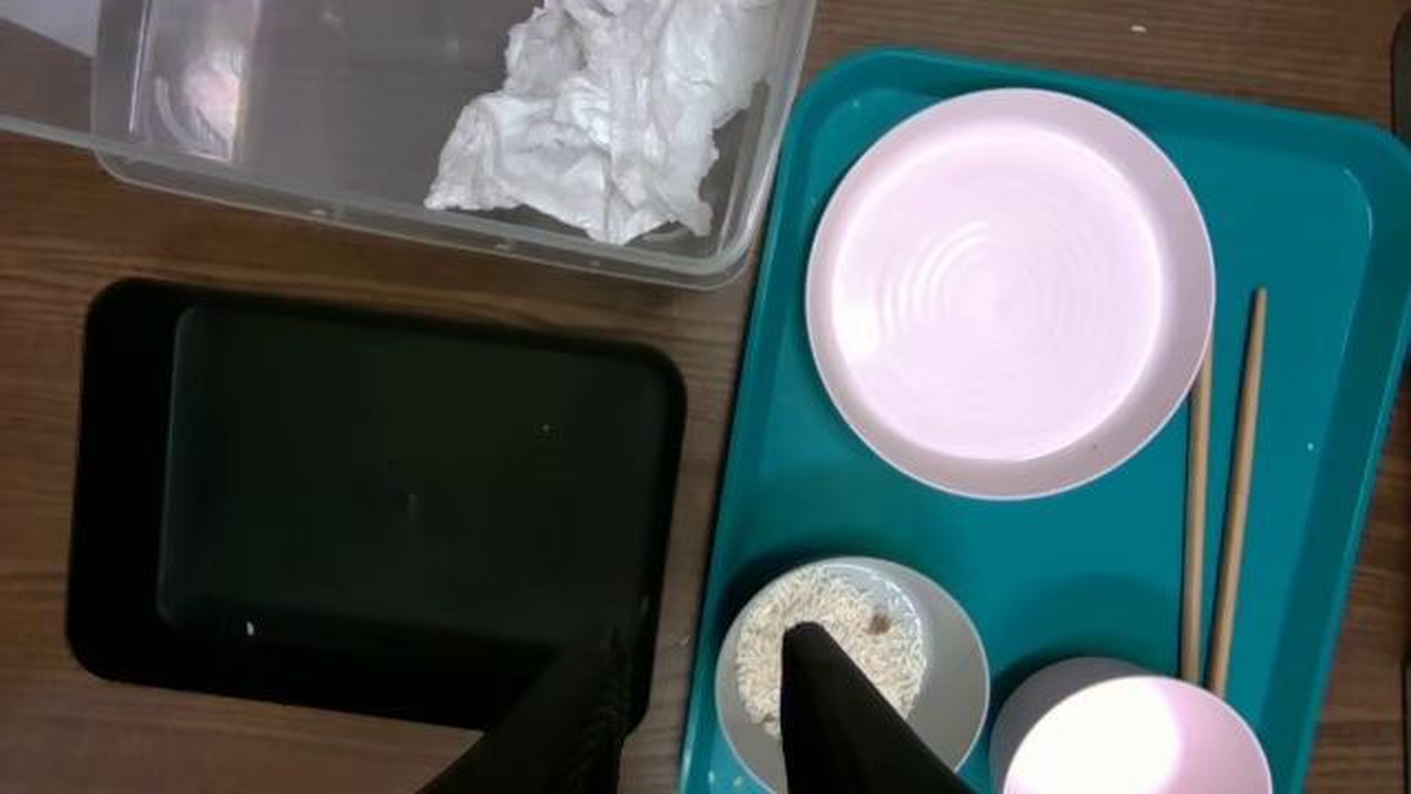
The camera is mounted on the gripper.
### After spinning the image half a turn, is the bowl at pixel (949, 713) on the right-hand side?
no

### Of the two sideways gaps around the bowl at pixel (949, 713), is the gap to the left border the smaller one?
no

